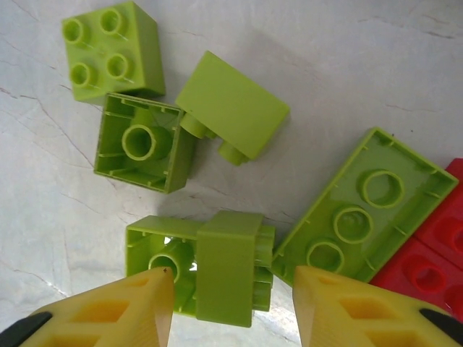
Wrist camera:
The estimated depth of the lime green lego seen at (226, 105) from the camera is 8.7 centimeters.
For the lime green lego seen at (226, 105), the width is 3.1 centimeters.
